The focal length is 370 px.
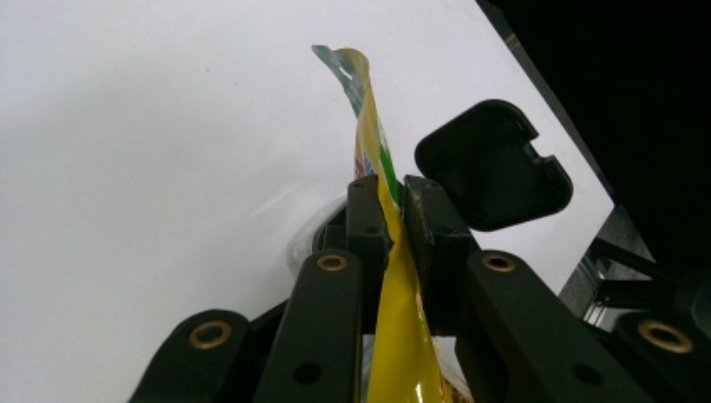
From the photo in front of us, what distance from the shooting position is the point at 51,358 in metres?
0.21

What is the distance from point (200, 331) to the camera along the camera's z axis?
0.193 feet

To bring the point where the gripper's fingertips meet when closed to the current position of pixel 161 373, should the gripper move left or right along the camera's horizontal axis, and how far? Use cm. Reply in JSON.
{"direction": "left", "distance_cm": 3.7}

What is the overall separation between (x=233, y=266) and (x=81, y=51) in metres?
0.18

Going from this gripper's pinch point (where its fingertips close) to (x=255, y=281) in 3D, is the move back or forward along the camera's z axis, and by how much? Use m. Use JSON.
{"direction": "forward", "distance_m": 0.153}

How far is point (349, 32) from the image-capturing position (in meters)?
0.34

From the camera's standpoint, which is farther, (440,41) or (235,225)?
(440,41)

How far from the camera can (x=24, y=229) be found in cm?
21.5

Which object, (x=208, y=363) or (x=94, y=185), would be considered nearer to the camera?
(x=208, y=363)

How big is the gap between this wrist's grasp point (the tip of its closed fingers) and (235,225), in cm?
18.3

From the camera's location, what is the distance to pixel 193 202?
25.7cm

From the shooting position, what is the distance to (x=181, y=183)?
0.839 feet

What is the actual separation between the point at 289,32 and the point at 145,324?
0.25m

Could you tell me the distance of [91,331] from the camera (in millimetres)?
220

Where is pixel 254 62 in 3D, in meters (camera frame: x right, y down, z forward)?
(-0.082, -0.112, 0.293)

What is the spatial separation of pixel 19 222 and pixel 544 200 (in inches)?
11.85

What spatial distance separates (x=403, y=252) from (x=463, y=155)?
128mm

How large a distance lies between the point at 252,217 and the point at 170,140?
7.9 centimetres

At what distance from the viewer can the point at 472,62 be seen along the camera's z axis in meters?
0.39

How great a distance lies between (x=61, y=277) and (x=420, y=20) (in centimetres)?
37.1

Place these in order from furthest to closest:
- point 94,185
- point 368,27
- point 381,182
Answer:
point 368,27
point 94,185
point 381,182

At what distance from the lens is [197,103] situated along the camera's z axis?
270 millimetres

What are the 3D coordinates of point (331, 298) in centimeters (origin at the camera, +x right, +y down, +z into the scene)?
(-0.4, 1.7, 6.5)

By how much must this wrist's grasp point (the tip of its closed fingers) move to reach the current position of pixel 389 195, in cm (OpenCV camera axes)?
(0.1, -0.4, 0.4)

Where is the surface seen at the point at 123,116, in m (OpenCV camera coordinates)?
(-0.159, -0.058, 0.248)

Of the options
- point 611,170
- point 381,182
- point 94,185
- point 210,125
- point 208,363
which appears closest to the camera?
point 208,363

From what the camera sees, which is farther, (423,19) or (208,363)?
(423,19)
